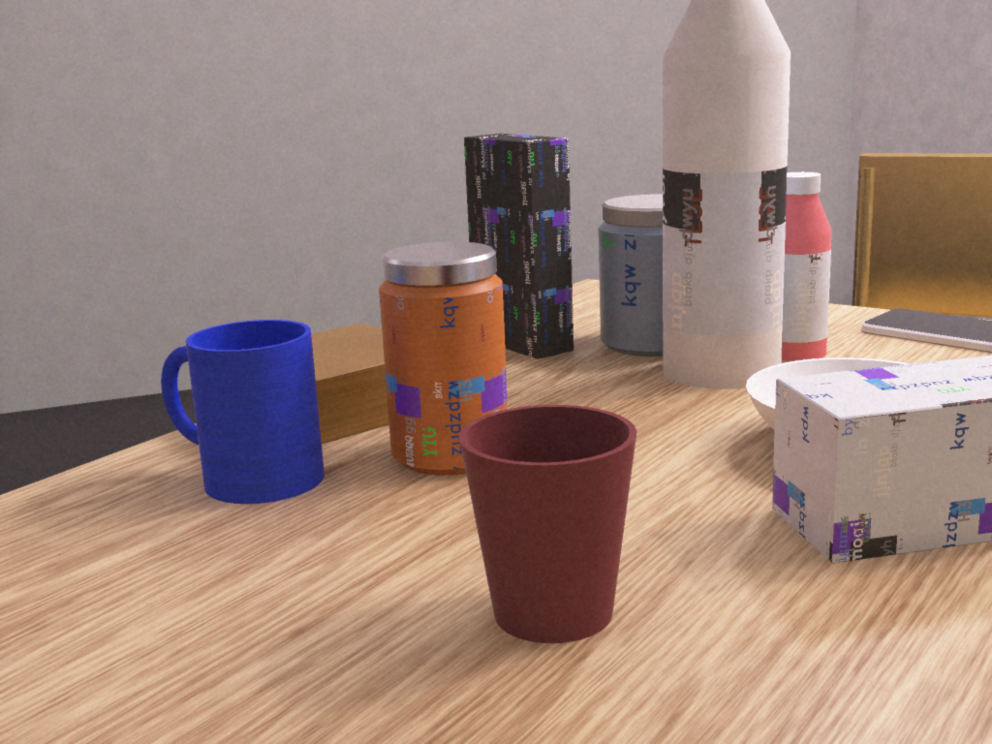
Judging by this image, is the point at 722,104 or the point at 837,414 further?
the point at 722,104

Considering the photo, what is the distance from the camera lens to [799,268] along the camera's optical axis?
0.85 metres

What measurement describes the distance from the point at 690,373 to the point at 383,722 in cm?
45.0

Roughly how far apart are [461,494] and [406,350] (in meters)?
0.09

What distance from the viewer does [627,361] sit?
89.3 centimetres

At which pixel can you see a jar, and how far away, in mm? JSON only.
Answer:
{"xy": [441, 349], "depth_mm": 649}

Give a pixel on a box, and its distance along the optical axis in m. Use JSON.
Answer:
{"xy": [525, 233], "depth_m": 0.888}

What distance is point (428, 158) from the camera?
3.97m

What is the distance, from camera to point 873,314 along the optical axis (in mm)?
1002

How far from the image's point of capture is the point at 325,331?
33.32 inches

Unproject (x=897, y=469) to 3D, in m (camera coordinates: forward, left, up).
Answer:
(0.537, -0.192, -0.047)

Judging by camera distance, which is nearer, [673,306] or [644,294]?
[673,306]

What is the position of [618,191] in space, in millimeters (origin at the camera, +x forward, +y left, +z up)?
(4225, -460, 678)

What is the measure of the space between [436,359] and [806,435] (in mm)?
214

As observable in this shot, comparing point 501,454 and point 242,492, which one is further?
point 242,492

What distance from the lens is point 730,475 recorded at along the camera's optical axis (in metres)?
0.66

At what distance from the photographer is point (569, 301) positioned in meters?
0.92

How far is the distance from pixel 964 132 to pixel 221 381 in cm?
377.5

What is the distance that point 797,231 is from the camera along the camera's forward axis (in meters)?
0.85
